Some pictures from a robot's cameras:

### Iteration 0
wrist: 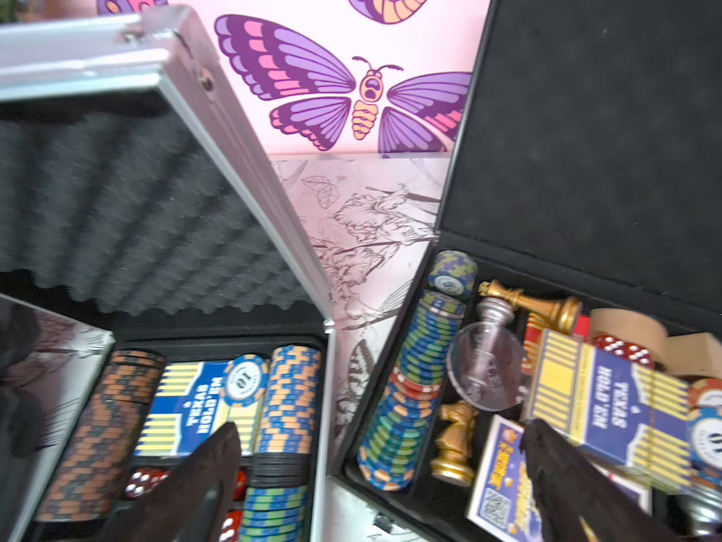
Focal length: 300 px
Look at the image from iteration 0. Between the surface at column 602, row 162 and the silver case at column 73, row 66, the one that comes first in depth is the silver case at column 73, row 66.

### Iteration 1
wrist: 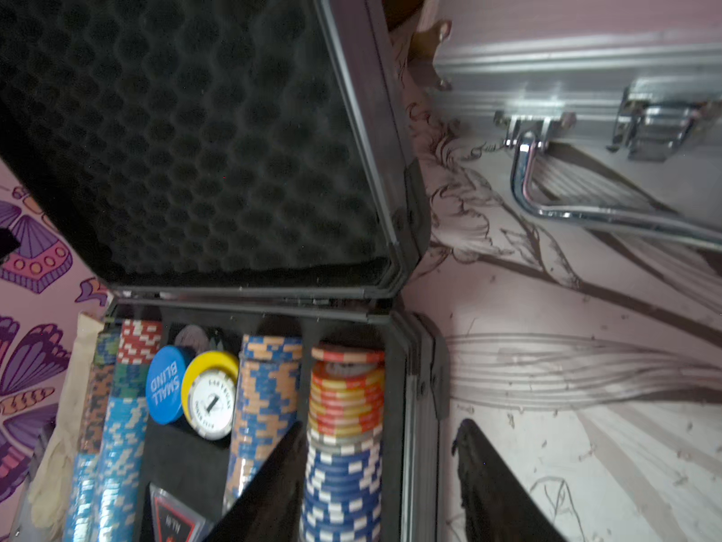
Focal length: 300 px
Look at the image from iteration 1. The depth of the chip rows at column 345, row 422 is 0.13 metres.
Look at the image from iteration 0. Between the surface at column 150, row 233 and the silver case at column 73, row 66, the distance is 0.10 metres.
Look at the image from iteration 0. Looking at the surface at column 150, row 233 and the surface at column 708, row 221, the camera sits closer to the surface at column 150, row 233.
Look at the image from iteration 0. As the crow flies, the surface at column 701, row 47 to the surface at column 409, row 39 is 0.25 metres.
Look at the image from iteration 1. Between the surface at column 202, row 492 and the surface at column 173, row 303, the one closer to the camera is the surface at column 202, row 492.
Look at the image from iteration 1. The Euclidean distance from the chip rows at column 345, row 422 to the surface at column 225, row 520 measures 0.07 metres.
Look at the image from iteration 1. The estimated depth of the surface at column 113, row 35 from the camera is 0.17 metres.
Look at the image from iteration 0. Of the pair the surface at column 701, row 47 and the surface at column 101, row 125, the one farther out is the surface at column 701, row 47.
